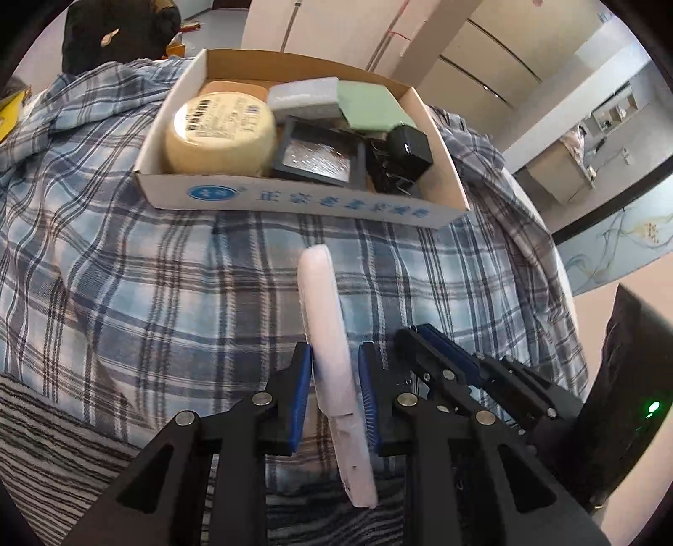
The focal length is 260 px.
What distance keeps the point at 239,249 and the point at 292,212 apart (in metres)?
0.045

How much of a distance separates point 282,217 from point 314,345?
3.65 inches

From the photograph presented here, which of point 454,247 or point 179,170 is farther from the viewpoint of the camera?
point 454,247

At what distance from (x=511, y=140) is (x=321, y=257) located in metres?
1.755

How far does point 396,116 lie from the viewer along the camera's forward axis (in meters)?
0.203

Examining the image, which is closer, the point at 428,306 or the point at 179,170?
the point at 179,170

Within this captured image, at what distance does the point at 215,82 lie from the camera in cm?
16.5

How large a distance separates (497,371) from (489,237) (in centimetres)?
17.6

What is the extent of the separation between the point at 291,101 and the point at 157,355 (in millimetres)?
209

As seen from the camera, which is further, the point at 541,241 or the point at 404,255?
the point at 541,241

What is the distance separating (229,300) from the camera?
13.9 centimetres

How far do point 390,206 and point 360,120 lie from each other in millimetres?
88

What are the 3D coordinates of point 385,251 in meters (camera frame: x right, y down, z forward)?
(0.037, -0.024, 0.190)

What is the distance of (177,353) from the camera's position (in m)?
0.117

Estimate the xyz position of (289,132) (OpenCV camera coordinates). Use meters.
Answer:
(-0.036, -0.117, 0.173)

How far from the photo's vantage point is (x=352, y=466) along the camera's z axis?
0.373 feet

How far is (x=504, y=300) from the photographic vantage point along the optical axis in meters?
0.232

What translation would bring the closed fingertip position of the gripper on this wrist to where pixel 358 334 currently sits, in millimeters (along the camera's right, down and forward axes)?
(14, -2, 32)

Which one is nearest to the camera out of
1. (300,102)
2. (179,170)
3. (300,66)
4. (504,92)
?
(179,170)

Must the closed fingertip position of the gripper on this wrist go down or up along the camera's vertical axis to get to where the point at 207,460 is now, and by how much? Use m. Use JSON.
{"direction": "down", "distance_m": 0.020}

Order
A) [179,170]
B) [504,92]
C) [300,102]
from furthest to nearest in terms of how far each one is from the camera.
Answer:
[504,92]
[300,102]
[179,170]

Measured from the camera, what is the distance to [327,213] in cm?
17.9

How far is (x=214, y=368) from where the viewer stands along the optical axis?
0.406 feet

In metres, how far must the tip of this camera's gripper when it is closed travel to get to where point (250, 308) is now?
0.054

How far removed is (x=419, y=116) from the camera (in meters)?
0.229

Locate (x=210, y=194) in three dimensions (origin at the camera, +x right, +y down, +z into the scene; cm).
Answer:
(-7.5, -5.3, 13.5)

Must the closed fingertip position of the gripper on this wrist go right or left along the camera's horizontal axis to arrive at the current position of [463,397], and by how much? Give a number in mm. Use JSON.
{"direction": "right", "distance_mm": 54}
